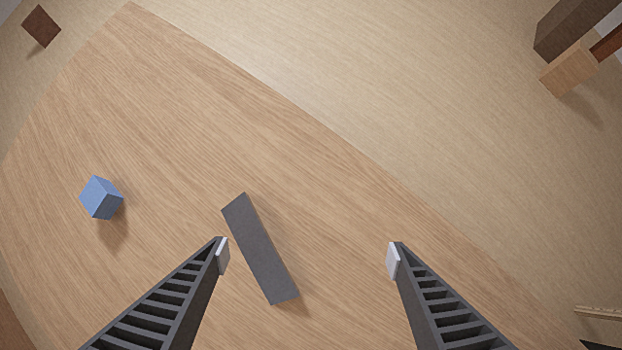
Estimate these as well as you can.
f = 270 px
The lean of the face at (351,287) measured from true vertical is 90 deg.
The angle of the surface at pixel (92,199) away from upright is 90 deg.
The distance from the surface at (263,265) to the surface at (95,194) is 10.6 in.
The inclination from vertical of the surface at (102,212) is 1 deg.
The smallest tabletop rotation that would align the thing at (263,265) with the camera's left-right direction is 61 deg.
